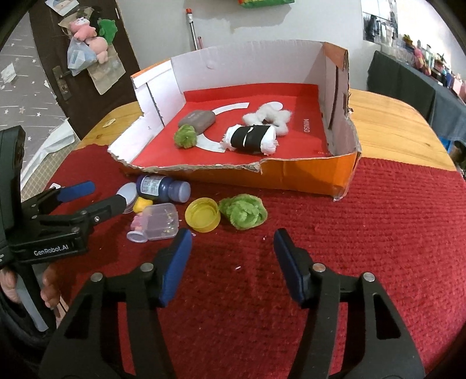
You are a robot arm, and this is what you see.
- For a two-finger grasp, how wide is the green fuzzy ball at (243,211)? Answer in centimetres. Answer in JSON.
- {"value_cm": 2.9}
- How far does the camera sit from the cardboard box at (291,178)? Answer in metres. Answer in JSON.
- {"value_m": 0.131}
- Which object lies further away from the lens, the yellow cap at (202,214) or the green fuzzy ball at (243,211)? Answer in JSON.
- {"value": "yellow cap"}
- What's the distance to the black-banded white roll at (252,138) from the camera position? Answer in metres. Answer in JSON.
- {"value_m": 0.184}
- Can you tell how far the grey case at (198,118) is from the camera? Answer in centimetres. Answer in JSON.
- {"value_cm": 24.6}
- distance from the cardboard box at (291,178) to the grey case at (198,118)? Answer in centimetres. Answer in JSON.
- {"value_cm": 17.4}
